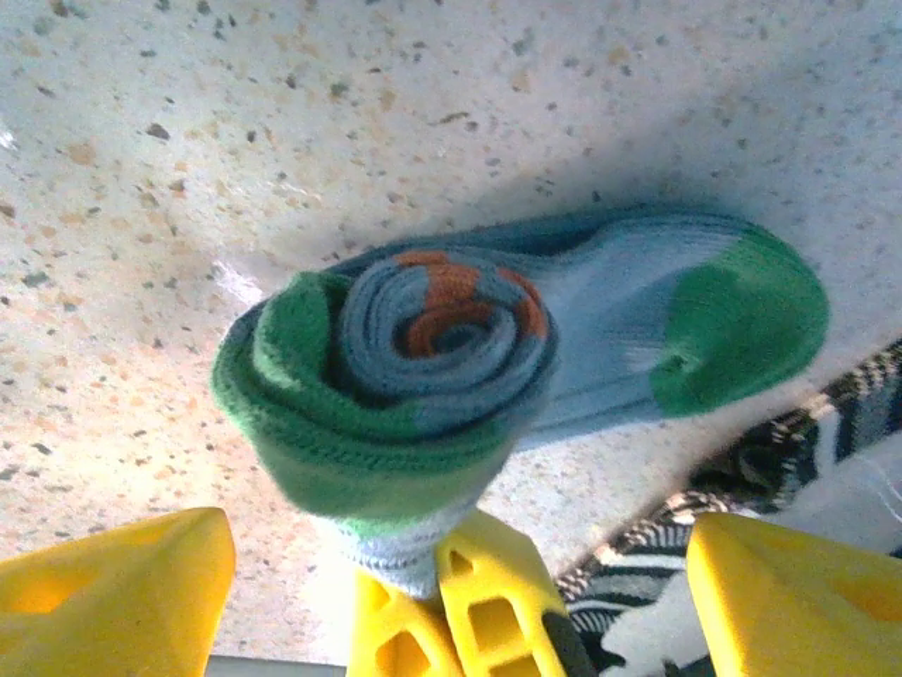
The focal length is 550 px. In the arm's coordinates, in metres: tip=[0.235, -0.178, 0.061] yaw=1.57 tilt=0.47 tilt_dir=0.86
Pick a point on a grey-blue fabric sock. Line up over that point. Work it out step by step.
Grey-blue fabric sock: at (424, 381)
Spot straight below the gripper: (378, 336)
Offset right in the picture ≈ 0.000 m
Offset up in the picture ≈ 0.025 m (as if seen from straight overhead; perspective puts the point's pixel below the landing spot)
Picture right, in the arm's axes = (cos(yaw), sin(yaw)) = (cos(1.57), sin(1.57)) = (0.001, 1.000)
Picture up, in the arm's axes = (-sin(yaw), cos(yaw)) = (-1.000, 0.001)
Move = offset right × picture right + offset up × picture up = 0.000 × (0.001, 1.000) + 0.025 × (-1.000, 0.001) = (-0.025, 0.000) m
Goal = tip + move = (0.235, -0.178) + (-0.025, 0.000) = (0.210, -0.178) m
Distance to move = √((-0.025)² + 0.000²) = 0.025 m
Lined up before the move (within 0.02 m)? 0.025 ≥ 0.02, so no
